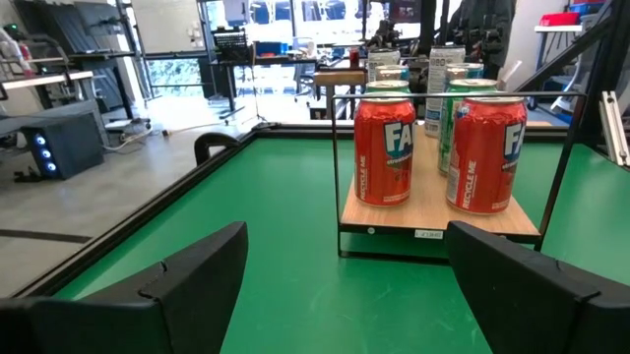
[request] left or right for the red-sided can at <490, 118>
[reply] right
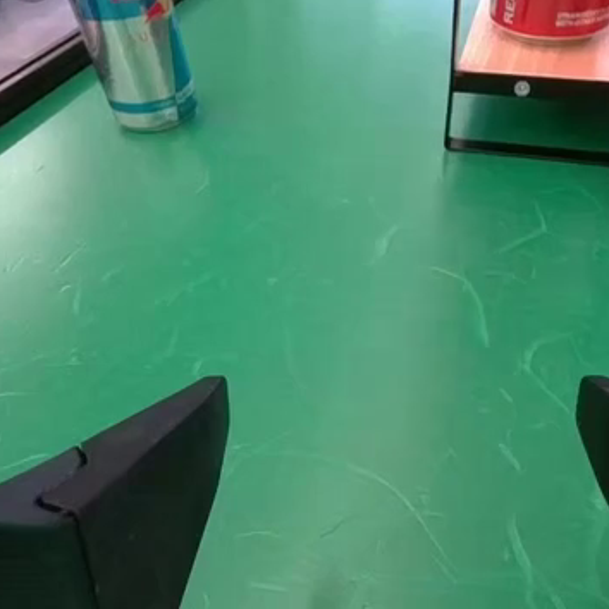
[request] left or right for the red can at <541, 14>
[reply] right
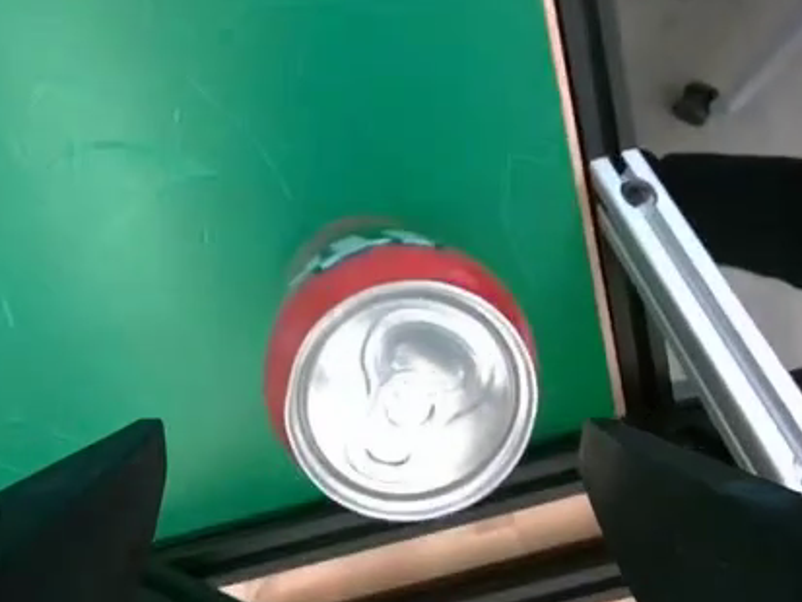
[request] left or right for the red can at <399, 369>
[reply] right
